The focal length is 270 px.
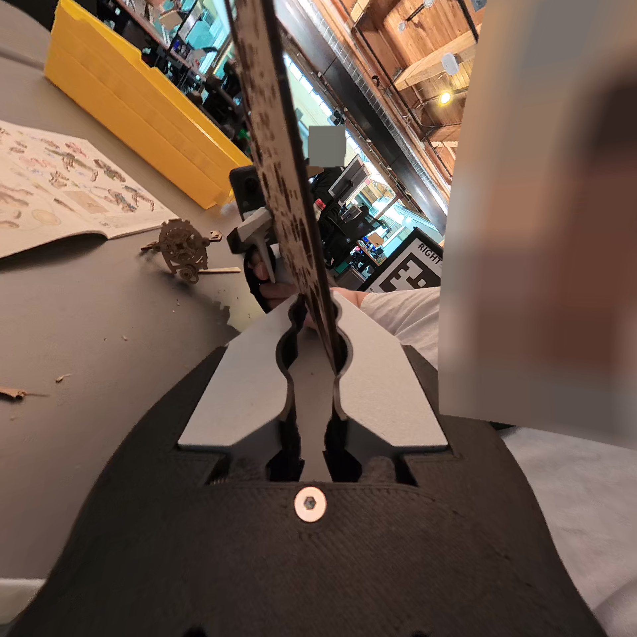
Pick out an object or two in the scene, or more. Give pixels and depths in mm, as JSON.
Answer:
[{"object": "small wooden gear assembly", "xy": [182, 246], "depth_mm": 273}, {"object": "grey table", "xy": [86, 327], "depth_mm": 177}, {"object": "yellow bin", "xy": [138, 113], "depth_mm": 408}, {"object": "open instruction booklet", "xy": [62, 186], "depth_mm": 249}]

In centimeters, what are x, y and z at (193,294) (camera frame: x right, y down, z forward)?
(-13.6, -2.6, 29.1)

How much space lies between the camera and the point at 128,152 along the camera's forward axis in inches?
16.56

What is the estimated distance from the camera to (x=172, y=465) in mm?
60

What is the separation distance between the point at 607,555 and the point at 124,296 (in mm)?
395

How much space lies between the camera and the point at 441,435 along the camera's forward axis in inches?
2.59

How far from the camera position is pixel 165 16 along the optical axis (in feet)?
10.13

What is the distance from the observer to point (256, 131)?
129mm

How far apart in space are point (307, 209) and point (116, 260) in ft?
0.79

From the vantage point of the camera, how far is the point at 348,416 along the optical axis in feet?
0.23

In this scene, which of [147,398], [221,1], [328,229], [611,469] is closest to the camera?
[147,398]

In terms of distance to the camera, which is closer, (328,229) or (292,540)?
(292,540)

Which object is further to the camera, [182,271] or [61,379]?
[182,271]

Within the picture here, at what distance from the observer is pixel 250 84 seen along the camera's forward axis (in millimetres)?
105

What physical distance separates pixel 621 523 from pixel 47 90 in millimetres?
752

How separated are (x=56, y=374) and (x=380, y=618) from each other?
0.19m

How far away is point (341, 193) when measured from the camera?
1.94 m

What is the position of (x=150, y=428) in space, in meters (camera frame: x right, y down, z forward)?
(-0.043, 0.028, 0.068)
